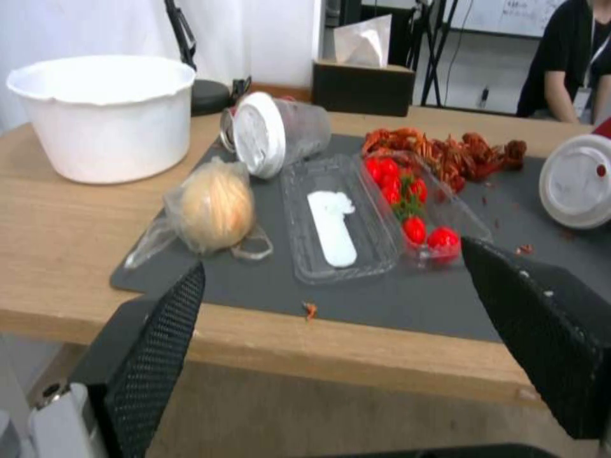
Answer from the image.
Using depth, how far is the point at (x=457, y=85) from the point at (x=550, y=181)?
2.78 m

The point at (x=491, y=51) and the point at (x=273, y=198): which of them is farther from the lens?
the point at (x=491, y=51)

What distance separates the point at (x=491, y=51) from the point at (x=500, y=86)?
0.26 m

